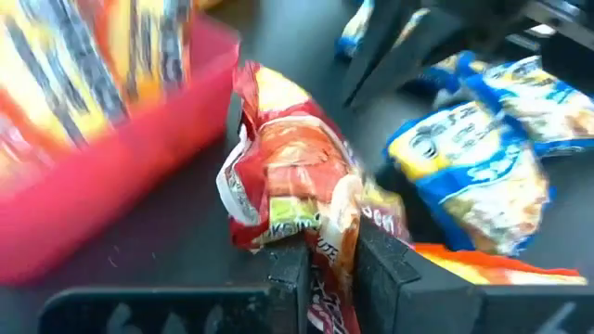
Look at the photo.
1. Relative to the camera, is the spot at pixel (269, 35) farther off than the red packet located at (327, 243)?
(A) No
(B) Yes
B
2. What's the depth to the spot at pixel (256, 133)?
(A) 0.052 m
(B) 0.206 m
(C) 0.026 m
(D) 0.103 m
D
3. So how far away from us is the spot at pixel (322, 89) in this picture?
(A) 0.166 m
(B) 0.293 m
B
